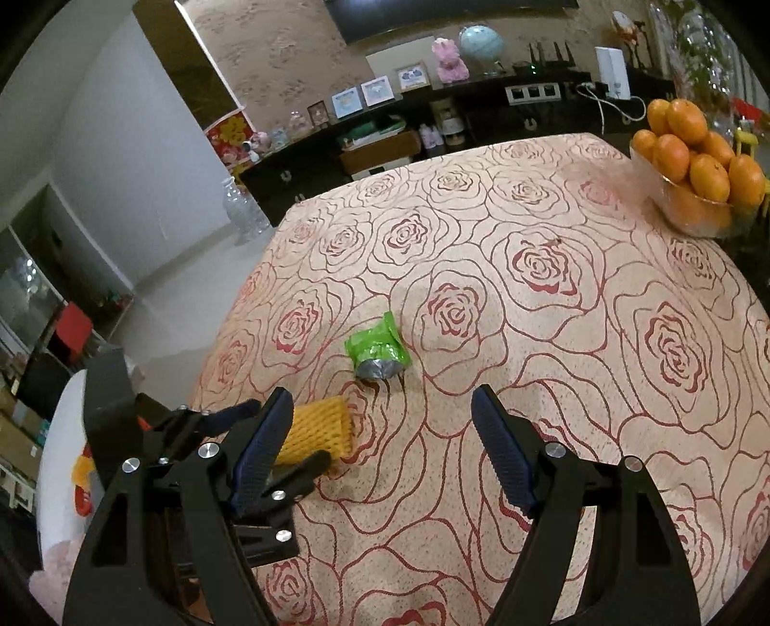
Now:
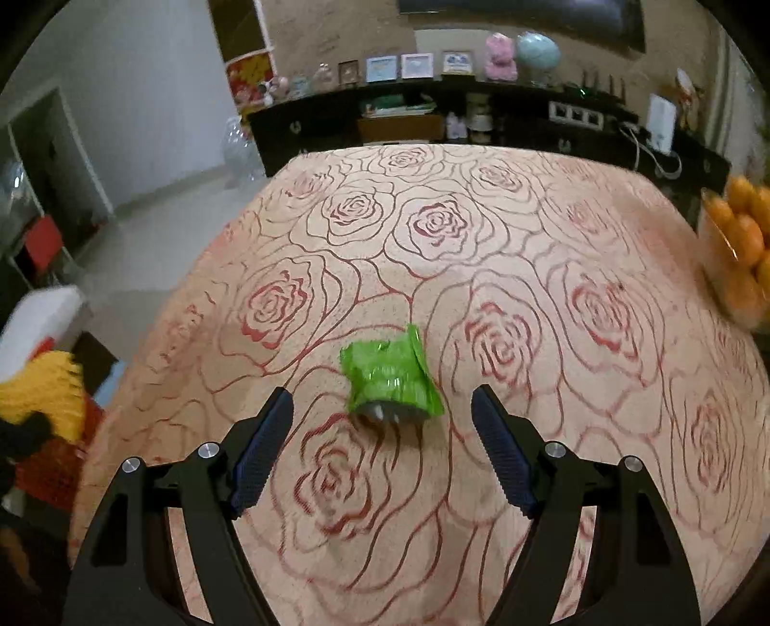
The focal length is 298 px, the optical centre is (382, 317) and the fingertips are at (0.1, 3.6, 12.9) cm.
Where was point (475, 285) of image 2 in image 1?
[434, 274]
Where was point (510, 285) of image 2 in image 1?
[461, 266]
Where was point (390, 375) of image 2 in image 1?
[373, 345]
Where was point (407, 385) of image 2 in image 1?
[384, 348]
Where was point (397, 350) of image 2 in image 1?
[377, 329]
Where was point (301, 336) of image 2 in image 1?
[318, 340]
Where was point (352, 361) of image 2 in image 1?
[350, 345]
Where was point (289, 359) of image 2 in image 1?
[312, 356]
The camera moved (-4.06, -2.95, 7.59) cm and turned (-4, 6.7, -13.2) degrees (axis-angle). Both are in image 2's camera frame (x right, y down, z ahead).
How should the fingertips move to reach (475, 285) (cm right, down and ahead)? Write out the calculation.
In image 1: (434, 274)
Lens distortion: small
With the camera's turn undone = (434, 274) rotated by (4, -6.7, 13.2) degrees = (410, 263)
Disparity in x = 410 - 475 = -65 px
Pixels from centre = 410 - 382 = 28 px
Depth = (focal length · move right - pixels from centre · move ahead) / disparity = (298 · (-4.06) - 28 · 7.59) / (-65) = (-1209.88 - 212.52) / (-65) = -1422.4 / (-65) = 21.9 cm
Right of the camera ≈ 7.1 cm
Down from the camera ≈ -2.4 cm
From the fingertips = (right, down, depth) - fingertips = (7.1, -2.4, 21.9) - (0.1, 3.6, 12.9) = (7.0, -6.0, 9.0) cm
If I closed now, would that point be between the fingertips? no
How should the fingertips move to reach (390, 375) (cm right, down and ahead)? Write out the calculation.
In image 1: (373, 345)
Lens distortion: small
With the camera's turn undone = (373, 345) rotated by (4, -6.7, 13.2) degrees = (334, 318)
Disparity in y = 318 - 375 = -57 px
Pixels from centre = 318 - 317 = 1 px
Depth = (focal length · move down - pixels from centre · move ahead) / disparity = (298 · (-2.95) - 1 · 7.59) / (-57) = (-879.1 - 7.59) / (-57) = -886.69 / (-57) = 15.6 cm
Right of the camera = (x - centre x) · depth / focal length = (390 - 382) · 15.6 / 298 = 0.4 cm
Down from the camera = (y - centre y) · depth / focal length = (375 - 317) · 15.6 / 298 = 3.0 cm
From the fingertips = (right, down, depth) - fingertips = (0.4, 3.0, 15.6) - (0.1, 3.6, 12.9) = (0.3, -0.6, 2.7) cm
If I closed now, would that point be between the fingertips? no
